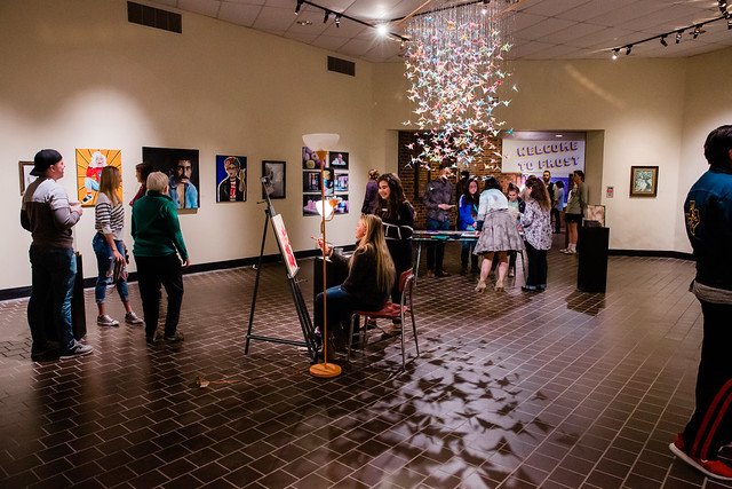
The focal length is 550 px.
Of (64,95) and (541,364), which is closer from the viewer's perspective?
(541,364)

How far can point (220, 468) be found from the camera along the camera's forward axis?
3.05 m

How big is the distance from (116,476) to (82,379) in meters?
1.67

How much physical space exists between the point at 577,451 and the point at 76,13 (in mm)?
7715

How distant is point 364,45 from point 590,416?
886 cm

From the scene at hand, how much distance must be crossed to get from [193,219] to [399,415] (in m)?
6.28

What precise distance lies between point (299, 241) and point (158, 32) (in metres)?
4.63

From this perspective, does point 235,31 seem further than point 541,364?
Yes

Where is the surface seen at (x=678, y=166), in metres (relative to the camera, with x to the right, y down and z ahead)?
(6.72, -1.67, 11.88)

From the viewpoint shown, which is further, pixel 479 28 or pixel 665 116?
pixel 665 116

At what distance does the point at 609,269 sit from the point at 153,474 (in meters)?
9.21

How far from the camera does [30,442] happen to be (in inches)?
131

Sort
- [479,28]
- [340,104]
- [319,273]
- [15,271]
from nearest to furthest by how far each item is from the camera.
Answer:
[319,273] < [15,271] < [479,28] < [340,104]

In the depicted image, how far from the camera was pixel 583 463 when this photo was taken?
3158 mm

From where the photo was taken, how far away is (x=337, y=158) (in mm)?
11734

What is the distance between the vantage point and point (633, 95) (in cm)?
1189

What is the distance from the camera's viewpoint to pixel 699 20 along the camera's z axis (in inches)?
353

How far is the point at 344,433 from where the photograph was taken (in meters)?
3.49

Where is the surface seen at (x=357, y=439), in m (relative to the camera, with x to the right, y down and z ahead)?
(-0.05, 1.20, 3.42)

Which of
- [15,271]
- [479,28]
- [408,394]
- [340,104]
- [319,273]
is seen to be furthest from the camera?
[340,104]

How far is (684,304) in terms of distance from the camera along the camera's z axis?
7371 millimetres

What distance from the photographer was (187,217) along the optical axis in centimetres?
891

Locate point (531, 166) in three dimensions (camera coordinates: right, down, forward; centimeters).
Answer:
(457, -215, 1529)
